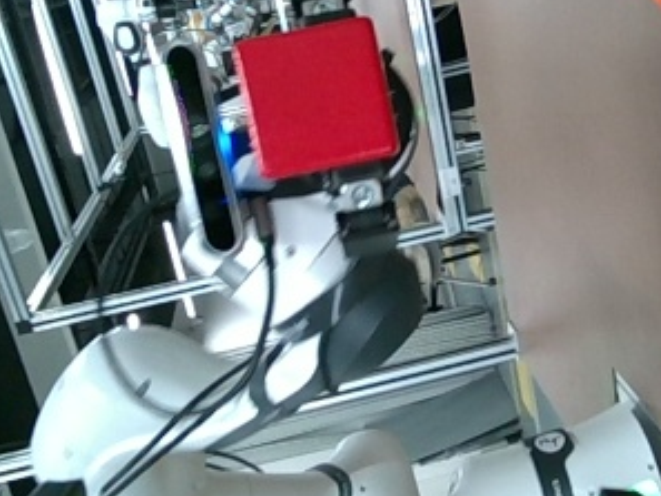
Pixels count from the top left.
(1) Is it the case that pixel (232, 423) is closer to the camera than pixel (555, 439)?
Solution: yep
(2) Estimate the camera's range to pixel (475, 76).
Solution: 154.5 centimeters
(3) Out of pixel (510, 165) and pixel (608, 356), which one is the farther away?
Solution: pixel (510, 165)
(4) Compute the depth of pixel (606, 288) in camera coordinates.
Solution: 107.8 centimeters
